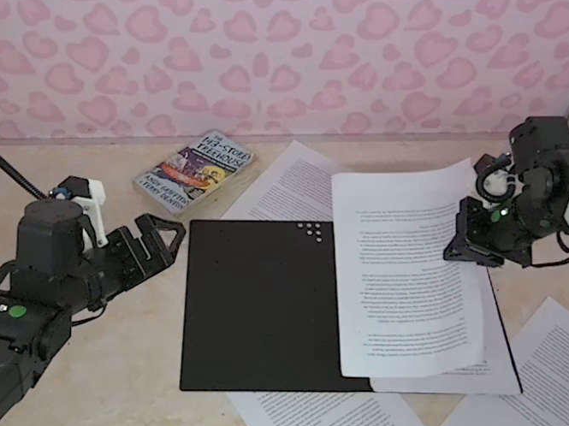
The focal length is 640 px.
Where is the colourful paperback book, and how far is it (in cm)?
(198, 168), 115.9 cm
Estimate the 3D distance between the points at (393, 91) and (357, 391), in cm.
56.3
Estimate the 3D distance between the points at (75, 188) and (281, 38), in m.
0.519
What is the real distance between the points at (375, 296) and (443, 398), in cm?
18.4
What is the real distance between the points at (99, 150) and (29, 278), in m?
0.639
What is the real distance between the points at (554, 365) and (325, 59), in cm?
61.0
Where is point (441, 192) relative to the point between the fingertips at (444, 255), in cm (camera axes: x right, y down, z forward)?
1.4, -8.6, 5.5
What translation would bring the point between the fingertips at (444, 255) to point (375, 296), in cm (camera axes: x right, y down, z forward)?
-9.5, 5.7, 0.1
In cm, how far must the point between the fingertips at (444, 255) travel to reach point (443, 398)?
20.8
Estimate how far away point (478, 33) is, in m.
1.103
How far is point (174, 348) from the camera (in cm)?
96.5
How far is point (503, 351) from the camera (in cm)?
95.4
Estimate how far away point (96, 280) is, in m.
0.689
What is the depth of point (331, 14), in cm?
106.9
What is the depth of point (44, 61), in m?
1.129
